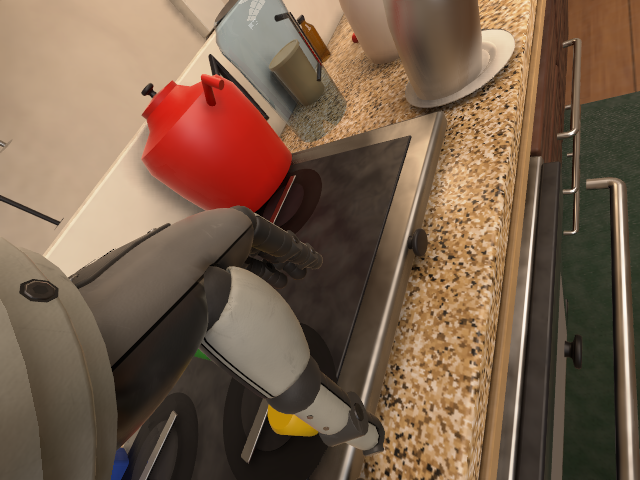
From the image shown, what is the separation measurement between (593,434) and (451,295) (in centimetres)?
92.0

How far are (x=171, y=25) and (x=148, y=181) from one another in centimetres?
87.3

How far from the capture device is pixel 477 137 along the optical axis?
0.414m

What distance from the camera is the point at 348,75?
78.1cm

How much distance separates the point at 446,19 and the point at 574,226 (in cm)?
90.6

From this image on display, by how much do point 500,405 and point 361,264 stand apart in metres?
0.217

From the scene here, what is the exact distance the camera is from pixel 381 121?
0.579 meters

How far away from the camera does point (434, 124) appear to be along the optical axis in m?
0.435

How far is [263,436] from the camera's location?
332mm

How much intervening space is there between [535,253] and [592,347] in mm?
774

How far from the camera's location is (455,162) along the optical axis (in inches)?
16.34

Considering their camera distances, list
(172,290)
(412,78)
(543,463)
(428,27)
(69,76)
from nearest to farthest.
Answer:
(172,290), (543,463), (428,27), (412,78), (69,76)

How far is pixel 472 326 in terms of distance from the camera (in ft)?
0.973

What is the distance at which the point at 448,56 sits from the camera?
425 millimetres

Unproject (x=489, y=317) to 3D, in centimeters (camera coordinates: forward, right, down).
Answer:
(30.1, 18.0, 8.2)

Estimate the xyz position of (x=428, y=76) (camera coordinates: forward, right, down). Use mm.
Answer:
(456, 175, -263)

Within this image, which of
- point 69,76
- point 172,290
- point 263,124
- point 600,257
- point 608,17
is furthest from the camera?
point 608,17

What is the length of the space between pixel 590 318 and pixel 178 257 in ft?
4.185

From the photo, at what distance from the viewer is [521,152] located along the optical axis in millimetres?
426

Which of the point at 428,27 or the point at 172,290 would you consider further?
the point at 428,27

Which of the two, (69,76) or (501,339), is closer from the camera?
(501,339)

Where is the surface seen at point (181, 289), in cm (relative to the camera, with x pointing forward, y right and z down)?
(6.4, -3.1, 1.1)

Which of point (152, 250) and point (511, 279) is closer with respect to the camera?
point (152, 250)
